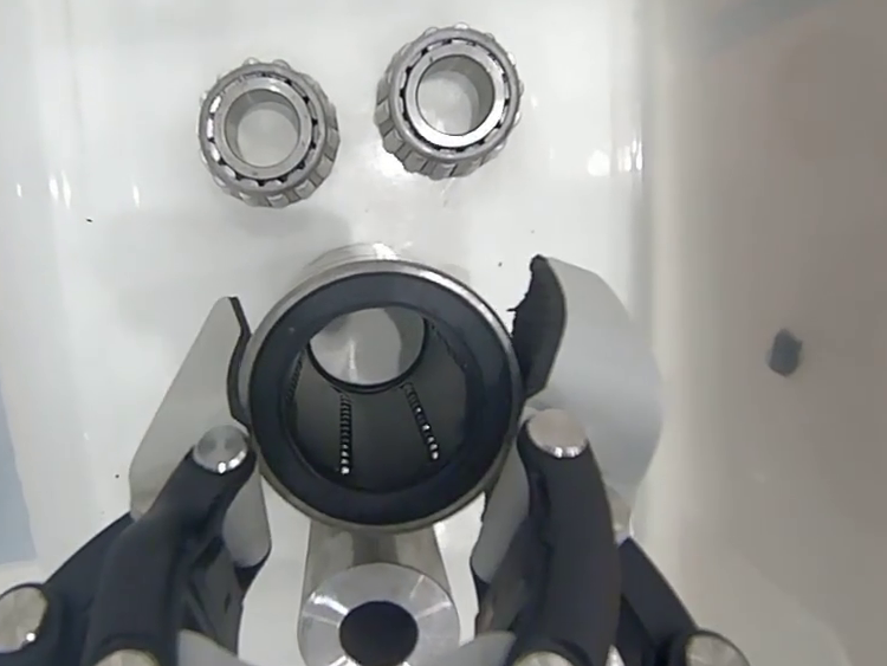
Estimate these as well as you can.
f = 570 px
Q1. Turn the image upside down: which of the large black-rimmed bearing @ (x=321, y=460) or the steel bushing @ (x=447, y=96) would now appear higher?
A. the steel bushing
B. the large black-rimmed bearing
A1. B

Q2. In standard image coordinates, where y grows downward, which of the large black-rimmed bearing @ (x=321, y=460) or the steel bushing @ (x=447, y=96) has the larger y value?
A. the steel bushing
B. the large black-rimmed bearing
A2. B

